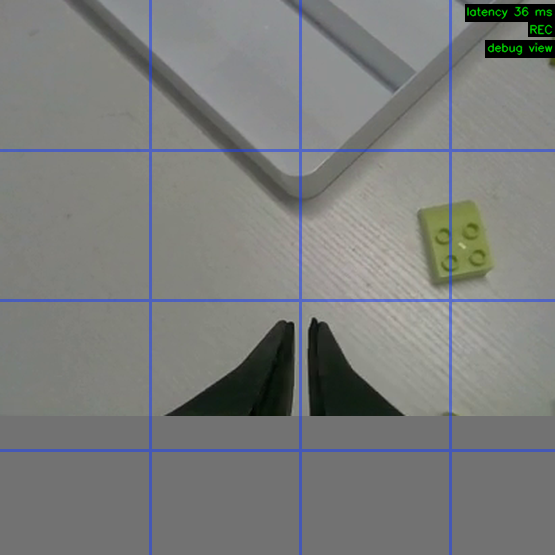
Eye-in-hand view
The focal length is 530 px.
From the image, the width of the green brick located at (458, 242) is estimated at 4 cm.
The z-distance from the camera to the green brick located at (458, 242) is 30 cm.
